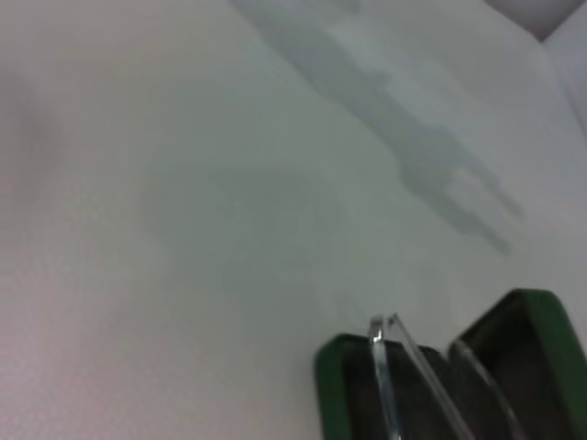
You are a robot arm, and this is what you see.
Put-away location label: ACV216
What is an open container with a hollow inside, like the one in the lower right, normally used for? It is normally used for holding or storing things.
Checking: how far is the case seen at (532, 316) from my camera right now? 192 mm
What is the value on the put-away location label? The put-away location label reads ACV216.
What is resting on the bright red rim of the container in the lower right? The container's rim is dark green, not bright red, and thin, shiny rod-like pieces are at its near edge.
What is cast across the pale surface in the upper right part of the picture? A grey shadow
